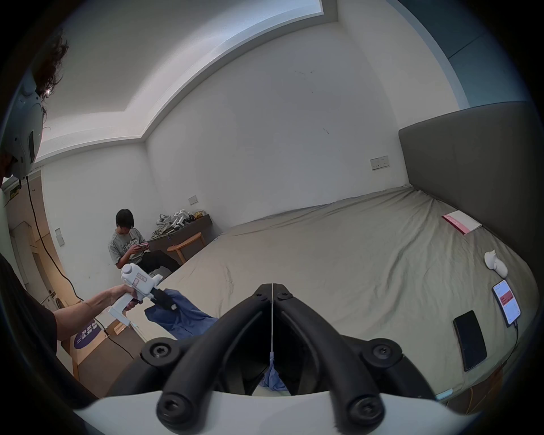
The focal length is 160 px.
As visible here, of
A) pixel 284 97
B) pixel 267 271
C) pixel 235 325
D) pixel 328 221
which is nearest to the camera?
pixel 235 325

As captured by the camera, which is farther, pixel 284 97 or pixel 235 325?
pixel 284 97

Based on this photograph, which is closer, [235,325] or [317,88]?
[235,325]

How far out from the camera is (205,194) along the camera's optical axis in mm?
1910

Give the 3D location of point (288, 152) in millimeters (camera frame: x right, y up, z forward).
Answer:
(147, 610, 1414)

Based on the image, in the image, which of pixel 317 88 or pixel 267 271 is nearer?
pixel 267 271

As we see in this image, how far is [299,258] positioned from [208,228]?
1594 millimetres

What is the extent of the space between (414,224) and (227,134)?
5.835ft

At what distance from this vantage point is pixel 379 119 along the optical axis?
102.1 centimetres

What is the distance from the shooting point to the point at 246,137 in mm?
1488

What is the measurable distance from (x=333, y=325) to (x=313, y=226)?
0.774 meters

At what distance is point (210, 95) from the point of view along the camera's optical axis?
1.422 metres

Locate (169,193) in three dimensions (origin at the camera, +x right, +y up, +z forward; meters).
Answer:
(-1.609, 0.378, 2.166)

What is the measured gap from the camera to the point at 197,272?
0.994 metres

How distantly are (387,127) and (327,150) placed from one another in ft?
2.044

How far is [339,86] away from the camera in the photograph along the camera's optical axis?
1.031m

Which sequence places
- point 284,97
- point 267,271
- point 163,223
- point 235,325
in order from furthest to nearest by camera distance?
1. point 163,223
2. point 284,97
3. point 267,271
4. point 235,325

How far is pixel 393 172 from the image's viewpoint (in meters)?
1.138

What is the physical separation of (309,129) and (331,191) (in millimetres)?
608

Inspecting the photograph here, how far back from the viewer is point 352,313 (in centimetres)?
37.2

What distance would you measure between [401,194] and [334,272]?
0.955 metres

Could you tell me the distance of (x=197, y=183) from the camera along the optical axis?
6.208ft

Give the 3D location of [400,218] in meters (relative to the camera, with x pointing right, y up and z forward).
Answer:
(0.713, -0.006, 0.708)
